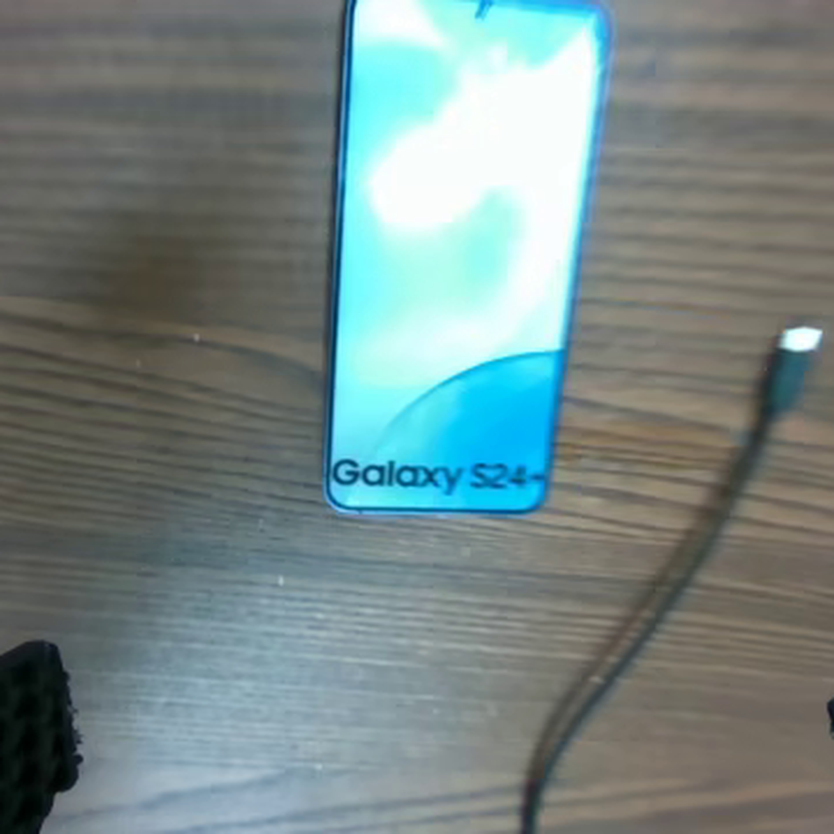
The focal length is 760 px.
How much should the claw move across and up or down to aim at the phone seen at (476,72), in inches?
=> 0.5 in right, then 2.6 in up
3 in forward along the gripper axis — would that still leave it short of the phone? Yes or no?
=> yes
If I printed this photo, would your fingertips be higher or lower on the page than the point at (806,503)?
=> lower
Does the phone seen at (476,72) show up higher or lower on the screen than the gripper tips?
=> higher
